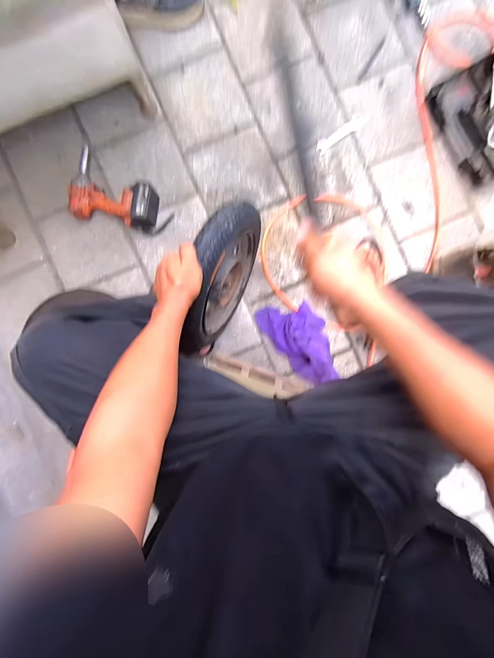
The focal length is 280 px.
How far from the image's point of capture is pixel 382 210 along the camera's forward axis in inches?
33.40

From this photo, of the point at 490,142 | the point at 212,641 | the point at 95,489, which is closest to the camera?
the point at 212,641

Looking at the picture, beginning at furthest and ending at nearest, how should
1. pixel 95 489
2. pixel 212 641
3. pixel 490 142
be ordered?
pixel 490 142, pixel 95 489, pixel 212 641

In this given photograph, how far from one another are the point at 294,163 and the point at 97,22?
537 mm

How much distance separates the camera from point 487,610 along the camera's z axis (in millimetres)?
169

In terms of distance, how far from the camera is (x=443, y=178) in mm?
831

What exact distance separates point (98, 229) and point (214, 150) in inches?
16.74

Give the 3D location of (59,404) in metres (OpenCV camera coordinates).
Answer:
(-0.242, 0.098, 0.359)

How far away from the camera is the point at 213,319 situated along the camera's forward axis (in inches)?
28.97

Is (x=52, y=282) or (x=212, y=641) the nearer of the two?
(x=212, y=641)

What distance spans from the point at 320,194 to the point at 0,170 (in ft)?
3.144

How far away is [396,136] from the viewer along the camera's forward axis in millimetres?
836

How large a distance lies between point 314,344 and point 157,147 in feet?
2.484

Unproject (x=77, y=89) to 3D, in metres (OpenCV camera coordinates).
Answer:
(-0.414, -0.585, 0.679)

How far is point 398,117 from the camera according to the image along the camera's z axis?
833 millimetres

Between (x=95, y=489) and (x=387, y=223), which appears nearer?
(x=95, y=489)

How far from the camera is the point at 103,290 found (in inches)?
33.48

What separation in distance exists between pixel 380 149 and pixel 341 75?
0.801 feet

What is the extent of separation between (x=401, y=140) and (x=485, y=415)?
0.887 meters

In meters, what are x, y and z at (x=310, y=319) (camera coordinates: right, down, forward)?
(0.189, -0.029, 0.830)

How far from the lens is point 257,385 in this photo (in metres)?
0.606

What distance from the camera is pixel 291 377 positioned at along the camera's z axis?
869 millimetres

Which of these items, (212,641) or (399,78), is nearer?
(212,641)
